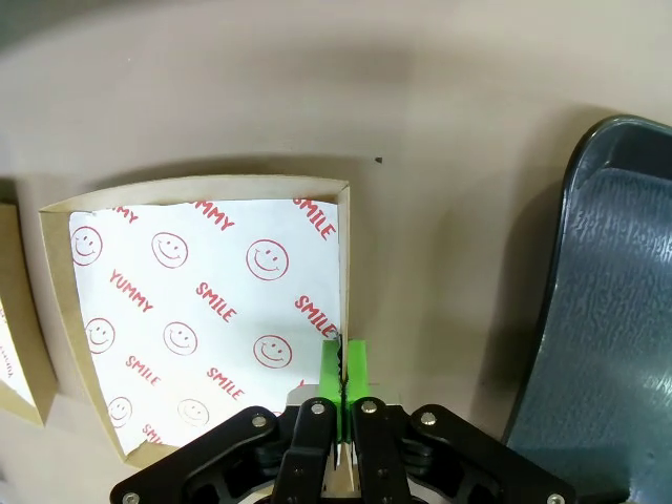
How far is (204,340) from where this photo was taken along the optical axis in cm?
16.1

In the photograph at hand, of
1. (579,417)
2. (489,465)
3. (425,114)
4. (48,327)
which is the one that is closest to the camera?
(489,465)

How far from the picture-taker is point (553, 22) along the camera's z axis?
0.369 feet

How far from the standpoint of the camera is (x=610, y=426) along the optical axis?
0.16 metres

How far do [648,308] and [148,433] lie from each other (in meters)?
0.27

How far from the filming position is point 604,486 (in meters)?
0.18

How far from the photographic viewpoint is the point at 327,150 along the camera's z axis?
13.8 cm

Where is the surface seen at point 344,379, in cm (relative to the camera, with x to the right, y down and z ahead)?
(0.3, 4.1, 12.6)

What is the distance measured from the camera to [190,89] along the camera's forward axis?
135 mm

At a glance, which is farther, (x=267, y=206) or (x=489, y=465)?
(x=267, y=206)

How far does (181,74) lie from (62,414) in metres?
0.24

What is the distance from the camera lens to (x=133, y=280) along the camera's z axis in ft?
0.51

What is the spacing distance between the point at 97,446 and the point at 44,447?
3.35 inches

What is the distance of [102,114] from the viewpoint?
0.14 metres

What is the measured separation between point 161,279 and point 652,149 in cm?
21.0

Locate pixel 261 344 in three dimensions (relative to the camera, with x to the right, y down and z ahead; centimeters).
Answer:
(-3.3, 3.7, 15.9)

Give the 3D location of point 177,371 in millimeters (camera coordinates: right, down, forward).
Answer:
(-76, 53, 166)

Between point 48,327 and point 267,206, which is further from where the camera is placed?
point 48,327

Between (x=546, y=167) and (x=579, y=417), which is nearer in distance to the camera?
(x=546, y=167)

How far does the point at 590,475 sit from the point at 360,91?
251 millimetres

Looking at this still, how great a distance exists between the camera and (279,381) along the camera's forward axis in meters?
0.16

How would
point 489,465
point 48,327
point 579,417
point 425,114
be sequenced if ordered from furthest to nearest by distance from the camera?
point 48,327 > point 579,417 > point 425,114 > point 489,465

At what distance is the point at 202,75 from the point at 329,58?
51 millimetres
